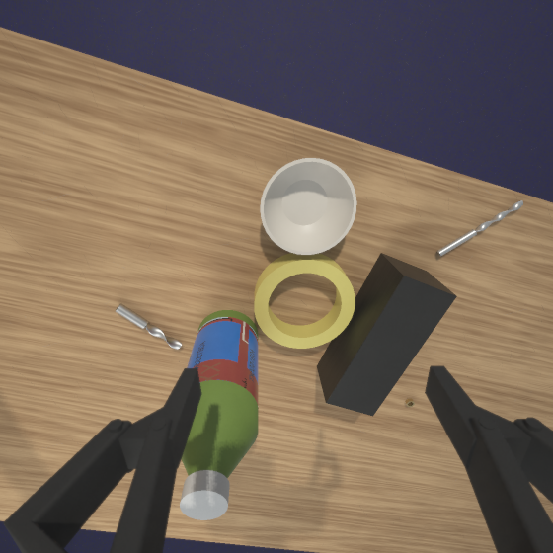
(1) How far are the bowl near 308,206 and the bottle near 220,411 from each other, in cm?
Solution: Estimated: 19.5 cm.
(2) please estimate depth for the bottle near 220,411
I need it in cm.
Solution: Estimated at 23.7 cm.
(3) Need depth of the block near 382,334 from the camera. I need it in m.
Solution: 0.311 m.
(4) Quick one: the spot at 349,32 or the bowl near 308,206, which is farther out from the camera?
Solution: The spot at 349,32 sits farther back.
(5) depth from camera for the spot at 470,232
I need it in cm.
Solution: Roughly 33.2 cm from the viewpoint.
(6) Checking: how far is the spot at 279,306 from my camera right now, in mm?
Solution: 361 mm.
